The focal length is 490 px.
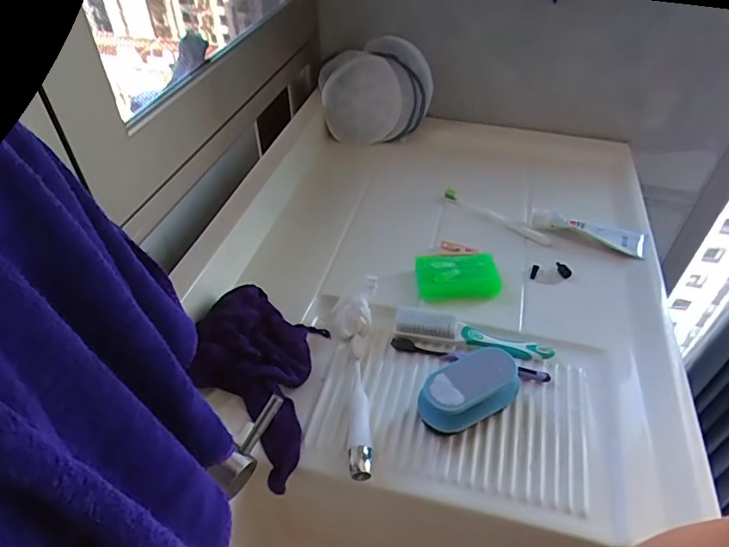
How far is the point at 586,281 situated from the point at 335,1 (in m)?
0.631

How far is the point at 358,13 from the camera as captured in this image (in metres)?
0.855

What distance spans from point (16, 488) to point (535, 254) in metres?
0.685

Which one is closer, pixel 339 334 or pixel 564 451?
pixel 564 451

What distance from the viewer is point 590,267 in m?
0.669

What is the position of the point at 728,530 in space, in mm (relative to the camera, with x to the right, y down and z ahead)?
(245, 173, 331)

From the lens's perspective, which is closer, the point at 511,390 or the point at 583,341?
the point at 511,390

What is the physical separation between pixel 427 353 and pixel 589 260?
0.272 m

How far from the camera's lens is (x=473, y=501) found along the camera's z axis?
0.472 meters

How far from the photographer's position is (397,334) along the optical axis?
600 millimetres

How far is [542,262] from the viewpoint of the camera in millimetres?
690

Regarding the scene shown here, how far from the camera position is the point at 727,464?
1076mm

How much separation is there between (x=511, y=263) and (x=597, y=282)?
122mm

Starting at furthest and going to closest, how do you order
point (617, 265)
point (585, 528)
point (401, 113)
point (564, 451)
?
point (401, 113) > point (617, 265) > point (564, 451) > point (585, 528)

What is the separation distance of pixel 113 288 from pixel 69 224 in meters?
0.030

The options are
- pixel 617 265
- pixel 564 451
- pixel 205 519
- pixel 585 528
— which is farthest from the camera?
pixel 617 265

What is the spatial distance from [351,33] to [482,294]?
540 millimetres

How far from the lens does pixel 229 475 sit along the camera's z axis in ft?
1.361

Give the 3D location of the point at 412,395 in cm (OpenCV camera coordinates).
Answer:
(5.3, 13.6, 55.1)

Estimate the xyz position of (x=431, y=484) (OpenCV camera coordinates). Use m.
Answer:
(0.066, 0.208, 0.484)

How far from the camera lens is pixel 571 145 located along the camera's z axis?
3.012 ft

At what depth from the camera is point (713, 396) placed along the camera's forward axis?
1031 mm
